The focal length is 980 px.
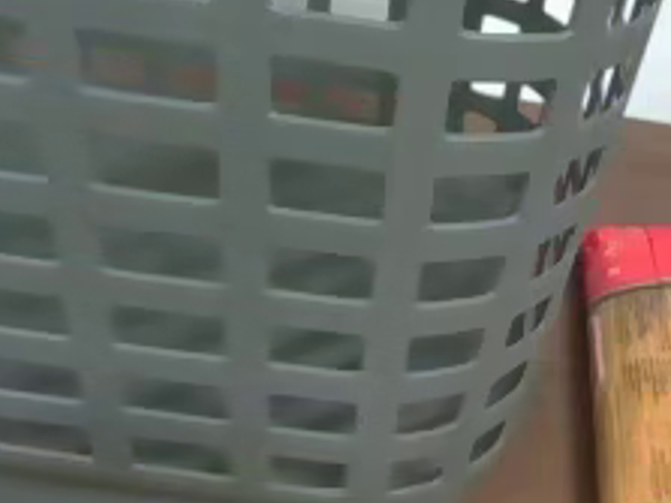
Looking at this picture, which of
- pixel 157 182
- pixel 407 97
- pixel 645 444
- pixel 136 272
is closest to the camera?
pixel 407 97

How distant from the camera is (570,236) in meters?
0.249

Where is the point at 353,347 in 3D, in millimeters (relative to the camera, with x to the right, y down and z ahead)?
(6, 24, 249)

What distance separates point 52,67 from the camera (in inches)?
7.95

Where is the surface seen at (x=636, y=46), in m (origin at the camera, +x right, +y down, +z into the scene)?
(0.068, -0.046, 0.210)

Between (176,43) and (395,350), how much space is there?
90mm

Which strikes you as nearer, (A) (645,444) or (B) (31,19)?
(B) (31,19)

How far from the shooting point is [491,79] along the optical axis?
0.193 metres

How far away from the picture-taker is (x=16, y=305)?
0.257 metres

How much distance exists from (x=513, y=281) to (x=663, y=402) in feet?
0.421

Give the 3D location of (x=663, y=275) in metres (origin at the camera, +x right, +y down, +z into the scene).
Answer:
(0.138, 0.010, 0.395)

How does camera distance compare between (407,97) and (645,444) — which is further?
(645,444)

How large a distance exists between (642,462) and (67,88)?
21.2 centimetres

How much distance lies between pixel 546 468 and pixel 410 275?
0.151 metres

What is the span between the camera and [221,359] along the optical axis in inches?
9.92

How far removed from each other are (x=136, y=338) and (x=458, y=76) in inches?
4.40

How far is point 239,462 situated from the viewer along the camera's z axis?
0.912 feet

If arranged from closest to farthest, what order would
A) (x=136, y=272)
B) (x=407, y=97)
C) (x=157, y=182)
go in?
(x=407, y=97) → (x=157, y=182) → (x=136, y=272)

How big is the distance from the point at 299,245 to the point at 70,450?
0.110m

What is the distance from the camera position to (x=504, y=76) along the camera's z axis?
0.193m

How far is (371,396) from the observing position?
0.825 ft

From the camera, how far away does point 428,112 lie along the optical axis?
197 millimetres
